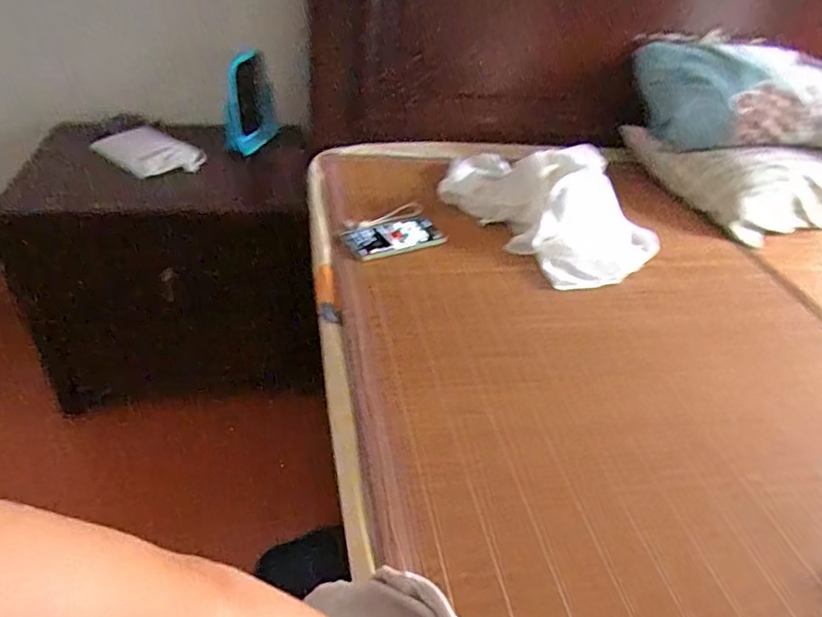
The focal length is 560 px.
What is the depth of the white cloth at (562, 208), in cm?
100.3
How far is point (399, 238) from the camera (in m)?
0.940
